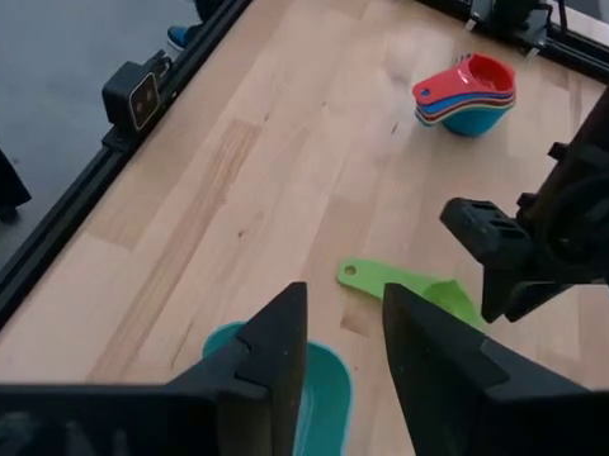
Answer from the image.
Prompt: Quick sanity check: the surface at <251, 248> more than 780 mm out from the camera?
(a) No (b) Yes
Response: (a)

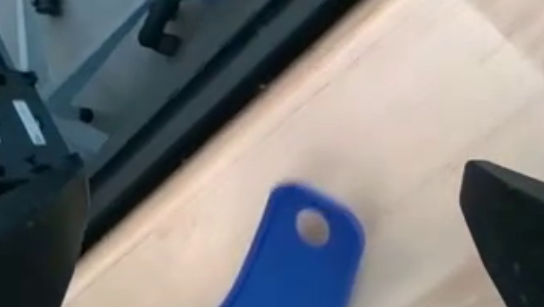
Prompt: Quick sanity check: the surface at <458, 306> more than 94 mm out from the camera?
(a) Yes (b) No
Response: (a)

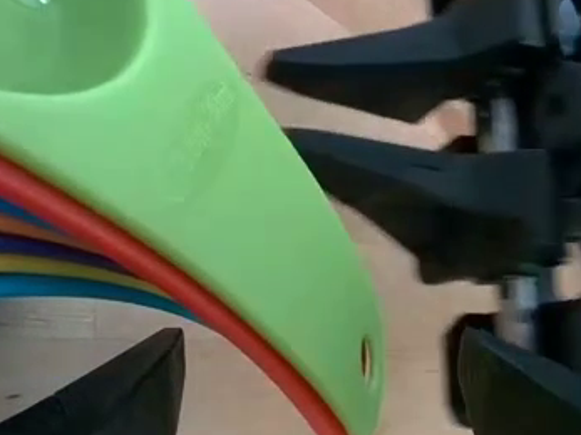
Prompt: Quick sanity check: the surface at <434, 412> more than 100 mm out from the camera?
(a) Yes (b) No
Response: (a)

